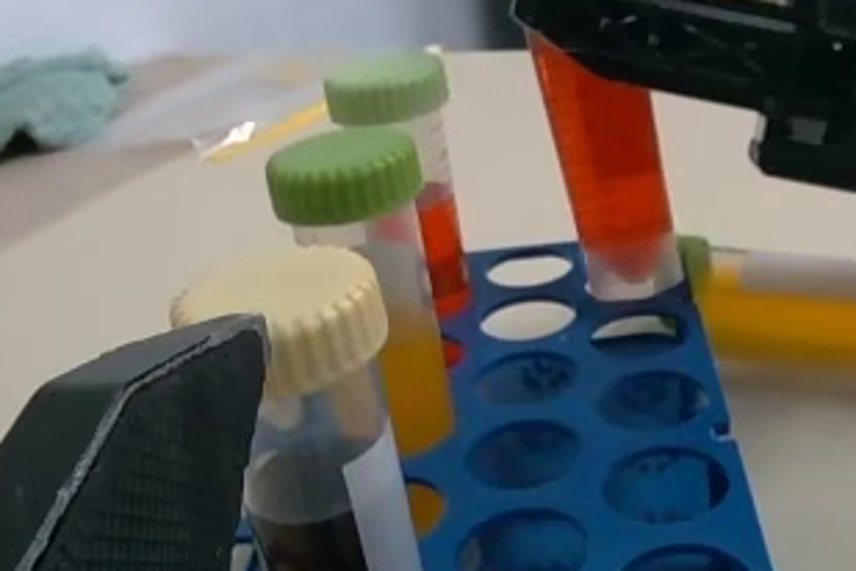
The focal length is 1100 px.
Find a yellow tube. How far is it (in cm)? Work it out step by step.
Location: (835, 320)
Edge pixels: (836, 370), (849, 262)
Apparent size = √((849 − 836)² + (370 − 262)²) = 109 px
True size ≈ 3.5 cm
Depth = focal length × true size / apparent size = 1100 × 3.5 / 109 = 35.3 cm
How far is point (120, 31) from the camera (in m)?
0.856
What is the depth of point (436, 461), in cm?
25.5
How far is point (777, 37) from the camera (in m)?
0.268
